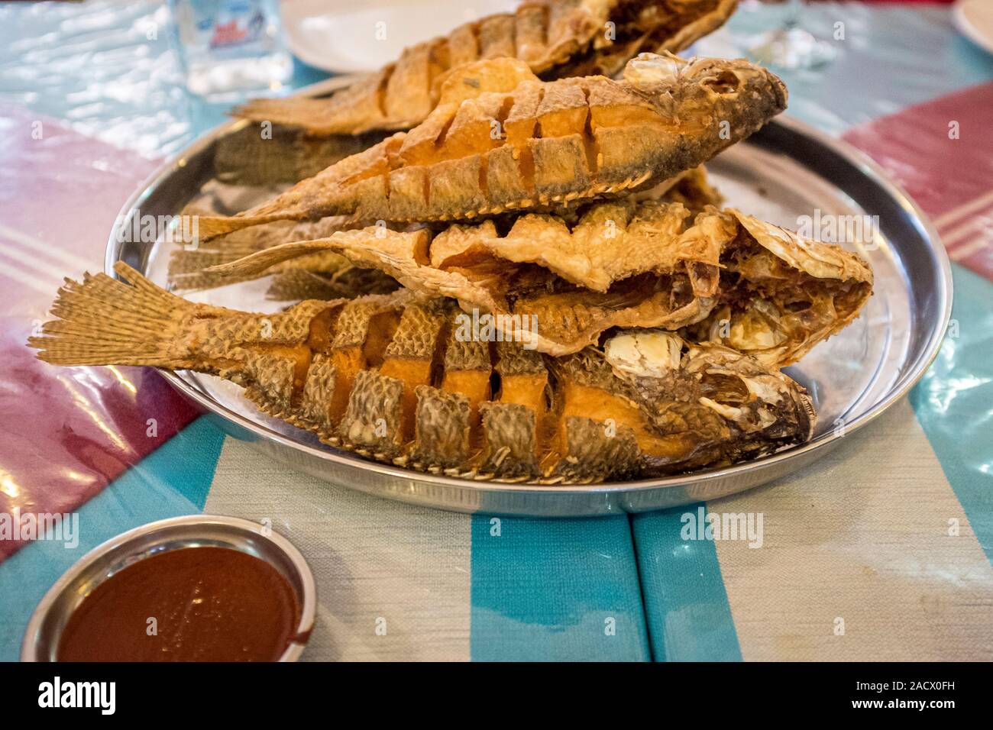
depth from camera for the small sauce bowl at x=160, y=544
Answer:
40.3 centimetres
